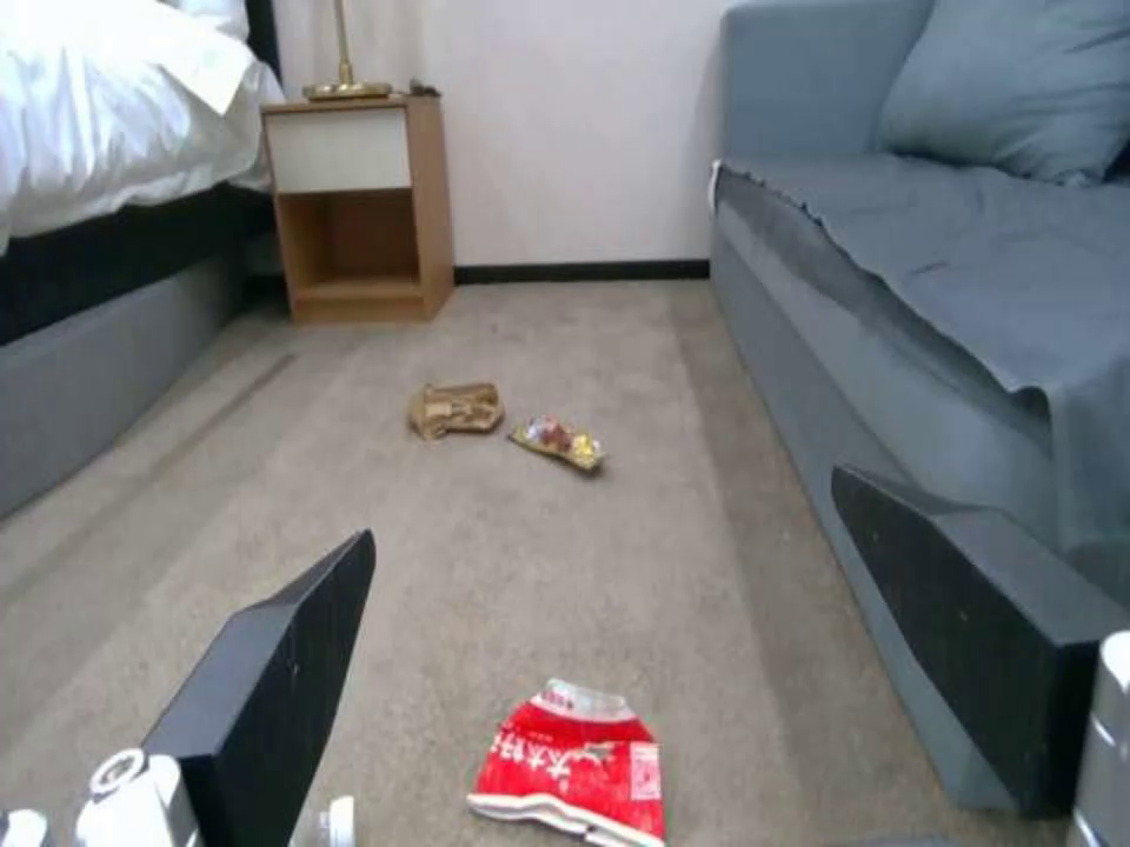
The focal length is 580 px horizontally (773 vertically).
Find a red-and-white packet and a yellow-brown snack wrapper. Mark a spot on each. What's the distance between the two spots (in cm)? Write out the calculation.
Red-and-white packet: at (571, 761), depth ≈ 50.9 cm
Yellow-brown snack wrapper: at (558, 440), depth ≈ 98.2 cm
Gap across the image ≈ 19.9 cm
Depth gap = 98.2 − 50.9 = 47.3 cm
Distance = √(gap across the image² + depth gap²) = √(19.9² + 47.3²) = 51.3 cm
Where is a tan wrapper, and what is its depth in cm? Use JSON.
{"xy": [456, 407], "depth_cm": 104.8}
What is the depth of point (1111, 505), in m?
0.32
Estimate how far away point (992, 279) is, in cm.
49.9
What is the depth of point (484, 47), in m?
1.67
